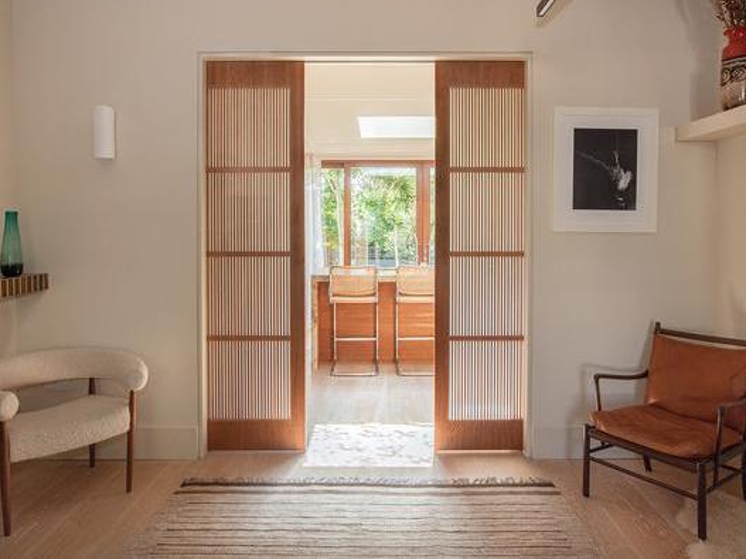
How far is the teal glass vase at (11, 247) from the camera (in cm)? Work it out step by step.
Edges: (11, 209), (11, 277)
Physical span ~ 35.9 cm
Span in pixels = 277 - 209 = 68 px
Focal length ~ 560 px
Distance = focal length * physical span / span in pixels = 560 * 35.9 / 68 = 295.6 cm
